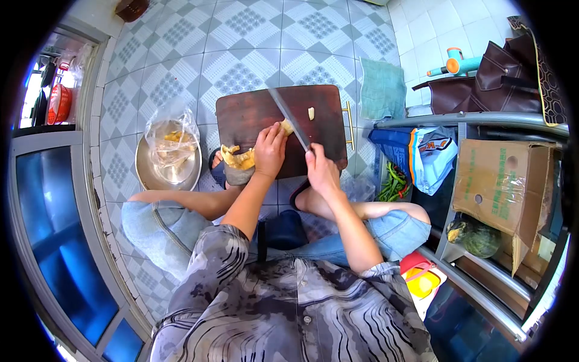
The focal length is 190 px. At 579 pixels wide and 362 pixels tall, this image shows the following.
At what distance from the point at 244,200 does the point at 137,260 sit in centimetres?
88.2

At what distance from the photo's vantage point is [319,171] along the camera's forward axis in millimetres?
423

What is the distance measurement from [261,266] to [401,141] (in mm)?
515

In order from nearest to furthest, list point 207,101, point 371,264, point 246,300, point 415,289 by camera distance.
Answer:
point 246,300, point 371,264, point 415,289, point 207,101

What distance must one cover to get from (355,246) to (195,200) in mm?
370

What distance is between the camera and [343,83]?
63.1 cm

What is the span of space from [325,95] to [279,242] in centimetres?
52.7

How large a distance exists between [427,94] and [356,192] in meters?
0.53

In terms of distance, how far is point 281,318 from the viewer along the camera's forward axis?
0.21m

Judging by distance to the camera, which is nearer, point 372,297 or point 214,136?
point 372,297

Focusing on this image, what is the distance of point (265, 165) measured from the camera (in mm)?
445

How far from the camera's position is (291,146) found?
1.648 feet

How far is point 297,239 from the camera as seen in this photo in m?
0.70

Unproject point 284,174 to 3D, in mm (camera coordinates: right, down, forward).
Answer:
(-22, -32, 519)

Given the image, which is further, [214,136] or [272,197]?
[272,197]

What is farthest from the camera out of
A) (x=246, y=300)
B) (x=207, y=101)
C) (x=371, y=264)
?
(x=207, y=101)

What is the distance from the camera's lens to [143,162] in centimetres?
53.5

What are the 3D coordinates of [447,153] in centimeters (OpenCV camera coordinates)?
(44.3, -9.4, 38.7)

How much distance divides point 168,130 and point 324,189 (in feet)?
1.88

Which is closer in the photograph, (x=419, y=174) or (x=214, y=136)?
(x=419, y=174)

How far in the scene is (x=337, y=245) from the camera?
0.47 meters

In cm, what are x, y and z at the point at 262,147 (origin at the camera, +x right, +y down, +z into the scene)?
(-7.4, -9.3, 43.7)

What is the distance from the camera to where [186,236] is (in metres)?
0.31
